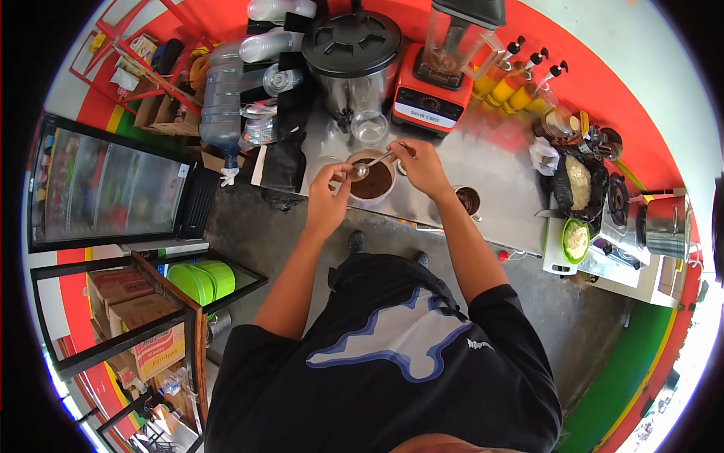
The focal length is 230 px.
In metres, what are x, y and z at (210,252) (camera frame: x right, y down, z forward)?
(-1.230, 0.173, 1.391)

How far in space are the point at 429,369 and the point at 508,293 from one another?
0.732 ft

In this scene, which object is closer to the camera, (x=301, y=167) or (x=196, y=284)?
(x=301, y=167)

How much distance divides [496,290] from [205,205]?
5.628 ft

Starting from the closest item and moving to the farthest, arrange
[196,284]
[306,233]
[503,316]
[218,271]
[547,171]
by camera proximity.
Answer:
[503,316]
[306,233]
[547,171]
[196,284]
[218,271]

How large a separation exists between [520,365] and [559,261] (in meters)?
0.617

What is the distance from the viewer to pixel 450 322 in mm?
285

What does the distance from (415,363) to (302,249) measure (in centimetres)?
26.3

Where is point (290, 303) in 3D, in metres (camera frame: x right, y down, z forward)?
(-0.135, 0.117, 0.334)

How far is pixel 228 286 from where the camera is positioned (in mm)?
1290

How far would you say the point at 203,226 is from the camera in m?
1.336

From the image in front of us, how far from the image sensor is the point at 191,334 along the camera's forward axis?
635 mm

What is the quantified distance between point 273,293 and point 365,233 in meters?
1.067

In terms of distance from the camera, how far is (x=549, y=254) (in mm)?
634

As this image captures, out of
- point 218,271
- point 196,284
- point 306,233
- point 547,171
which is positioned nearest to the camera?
point 306,233

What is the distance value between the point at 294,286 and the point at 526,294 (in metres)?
1.674

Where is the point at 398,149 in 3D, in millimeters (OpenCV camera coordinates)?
(43, -152, 422)

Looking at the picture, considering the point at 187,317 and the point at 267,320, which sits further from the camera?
the point at 187,317

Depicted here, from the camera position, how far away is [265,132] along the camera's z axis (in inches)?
18.18

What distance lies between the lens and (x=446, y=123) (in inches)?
21.65

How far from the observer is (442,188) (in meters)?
0.390

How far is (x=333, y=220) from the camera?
0.410 m

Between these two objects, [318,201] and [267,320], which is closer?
[267,320]
